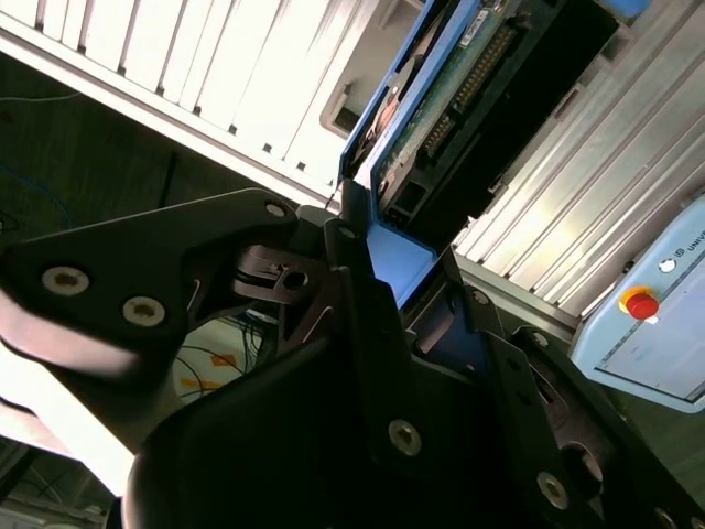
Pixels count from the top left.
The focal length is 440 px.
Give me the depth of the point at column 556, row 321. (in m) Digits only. 0.56
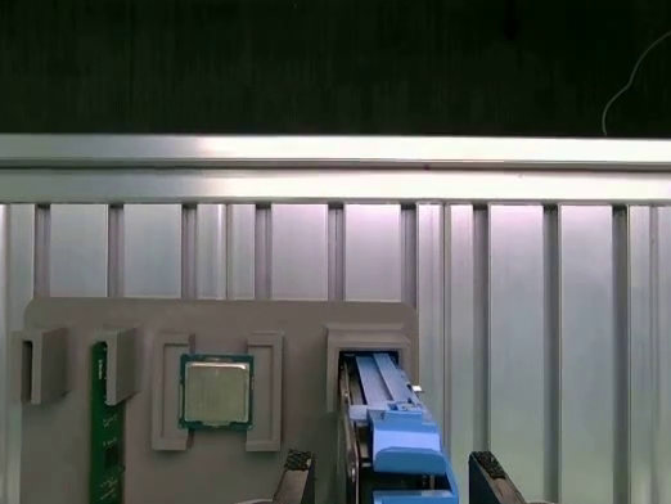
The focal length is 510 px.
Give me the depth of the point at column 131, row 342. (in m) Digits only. 0.26
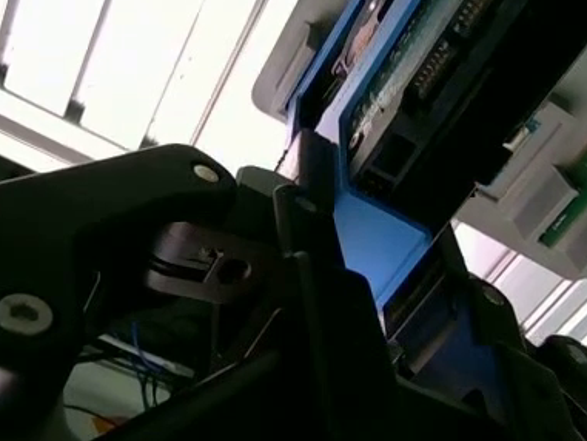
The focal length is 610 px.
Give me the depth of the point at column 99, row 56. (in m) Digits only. 0.29
